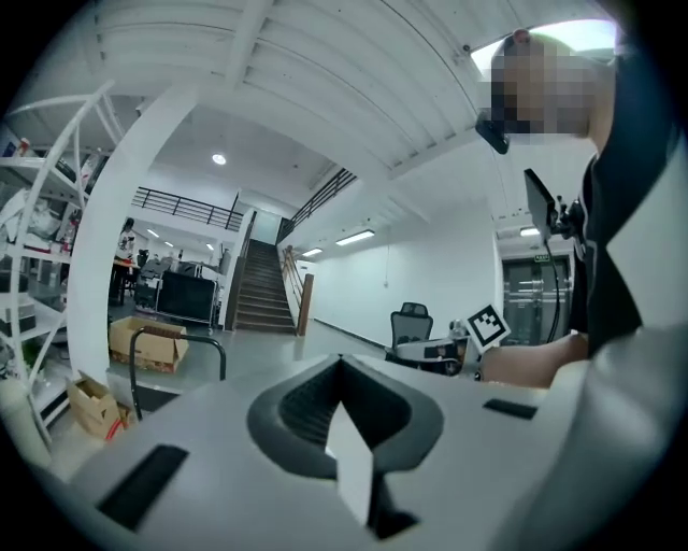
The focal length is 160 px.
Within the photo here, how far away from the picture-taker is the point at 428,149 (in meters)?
1.423

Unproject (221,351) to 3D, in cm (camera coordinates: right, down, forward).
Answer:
(-60.9, 37.9, 66.9)

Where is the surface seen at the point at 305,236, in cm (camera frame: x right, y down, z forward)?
(-98.9, -107.8, 423.3)

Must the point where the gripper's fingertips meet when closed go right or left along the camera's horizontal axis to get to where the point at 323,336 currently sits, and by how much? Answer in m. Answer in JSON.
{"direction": "left", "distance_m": 0.438}

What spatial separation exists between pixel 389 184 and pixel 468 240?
144.9cm

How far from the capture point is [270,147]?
4.270 metres

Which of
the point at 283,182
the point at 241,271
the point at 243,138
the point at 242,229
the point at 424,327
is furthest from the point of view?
the point at 283,182

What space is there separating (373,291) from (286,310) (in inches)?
78.75

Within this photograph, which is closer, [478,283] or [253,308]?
[478,283]

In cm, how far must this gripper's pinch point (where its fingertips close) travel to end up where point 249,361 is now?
200.6

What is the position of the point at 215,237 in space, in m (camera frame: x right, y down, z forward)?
(-4.870, -1.501, 5.230)

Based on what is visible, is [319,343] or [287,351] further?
[319,343]

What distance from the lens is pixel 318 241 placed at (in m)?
5.028

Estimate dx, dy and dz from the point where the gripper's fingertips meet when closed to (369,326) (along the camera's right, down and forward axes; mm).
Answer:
(559, 1024, 3268)

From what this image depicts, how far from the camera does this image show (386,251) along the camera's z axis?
340.8cm

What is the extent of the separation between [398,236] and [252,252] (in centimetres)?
468.2

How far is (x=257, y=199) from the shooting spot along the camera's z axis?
694.5 cm

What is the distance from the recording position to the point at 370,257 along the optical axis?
3769 mm

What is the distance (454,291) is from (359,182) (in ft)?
7.236

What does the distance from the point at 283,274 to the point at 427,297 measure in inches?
157.20

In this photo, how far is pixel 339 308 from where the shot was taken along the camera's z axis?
4368 mm

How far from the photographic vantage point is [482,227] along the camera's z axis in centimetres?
191.5

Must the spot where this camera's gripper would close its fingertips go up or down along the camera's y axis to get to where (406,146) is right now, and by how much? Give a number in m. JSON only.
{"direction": "up", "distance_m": 1.517}

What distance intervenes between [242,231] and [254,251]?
8.680ft

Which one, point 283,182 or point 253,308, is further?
point 283,182

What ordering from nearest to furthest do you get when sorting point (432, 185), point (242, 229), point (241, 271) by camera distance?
point (432, 185), point (241, 271), point (242, 229)

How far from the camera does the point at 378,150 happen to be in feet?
5.294
